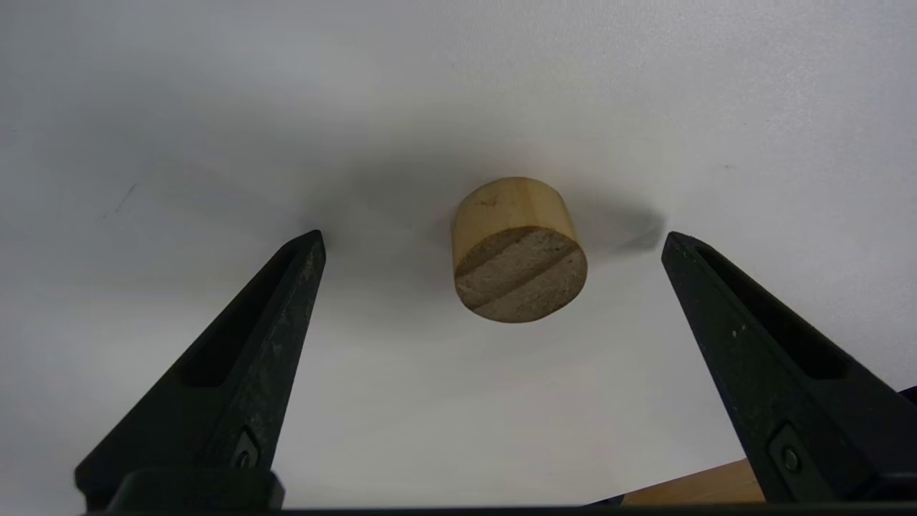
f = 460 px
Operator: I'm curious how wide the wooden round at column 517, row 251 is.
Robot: 2.9 cm.
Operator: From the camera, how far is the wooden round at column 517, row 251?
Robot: 10.6 cm.
